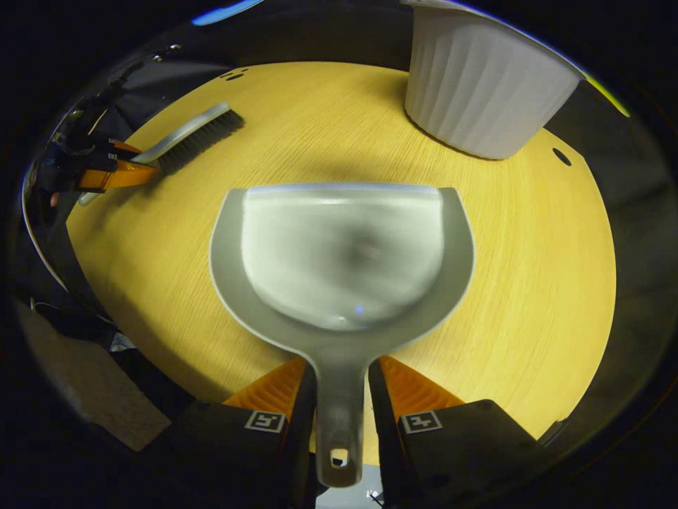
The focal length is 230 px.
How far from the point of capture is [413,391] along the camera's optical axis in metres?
0.09

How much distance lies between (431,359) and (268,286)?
6.28 inches

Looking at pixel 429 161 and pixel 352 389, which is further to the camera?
pixel 429 161

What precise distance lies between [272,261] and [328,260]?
4.8 centimetres

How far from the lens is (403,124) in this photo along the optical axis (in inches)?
10.10

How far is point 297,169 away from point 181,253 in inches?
6.59

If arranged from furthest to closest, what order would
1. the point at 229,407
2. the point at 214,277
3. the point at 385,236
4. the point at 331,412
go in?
the point at 385,236 → the point at 214,277 → the point at 331,412 → the point at 229,407

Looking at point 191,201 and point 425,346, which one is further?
point 191,201

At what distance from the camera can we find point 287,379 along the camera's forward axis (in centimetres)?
11.0

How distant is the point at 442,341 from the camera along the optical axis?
0.17 metres

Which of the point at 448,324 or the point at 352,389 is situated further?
the point at 448,324

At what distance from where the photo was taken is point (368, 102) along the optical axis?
274 millimetres

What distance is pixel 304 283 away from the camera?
18.4 cm

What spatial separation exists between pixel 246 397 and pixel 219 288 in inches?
3.59

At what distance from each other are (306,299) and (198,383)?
0.16 m

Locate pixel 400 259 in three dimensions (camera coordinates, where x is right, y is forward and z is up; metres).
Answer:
(0.052, 0.187, -0.004)

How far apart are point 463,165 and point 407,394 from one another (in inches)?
11.17

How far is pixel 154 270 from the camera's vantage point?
0.20 meters

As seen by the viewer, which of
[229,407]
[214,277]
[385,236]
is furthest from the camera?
[385,236]

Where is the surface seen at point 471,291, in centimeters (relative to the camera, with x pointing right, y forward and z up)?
(12.6, 18.5, -3.9)

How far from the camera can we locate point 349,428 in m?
0.10

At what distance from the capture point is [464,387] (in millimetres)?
154

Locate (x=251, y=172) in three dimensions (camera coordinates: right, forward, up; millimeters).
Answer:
(-103, 234, 109)
